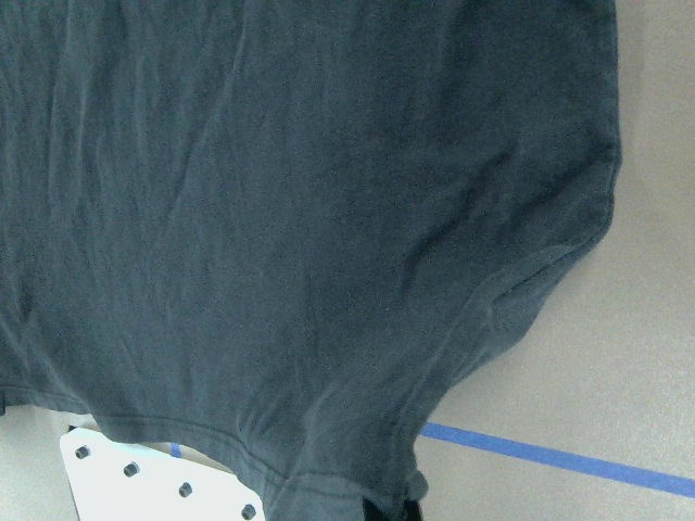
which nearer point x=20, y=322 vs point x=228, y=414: Point x=228, y=414
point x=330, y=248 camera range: 0.281 metres
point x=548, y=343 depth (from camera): 0.244 metres
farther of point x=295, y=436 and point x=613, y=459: Point x=295, y=436
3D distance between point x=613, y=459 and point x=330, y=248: 0.178 metres
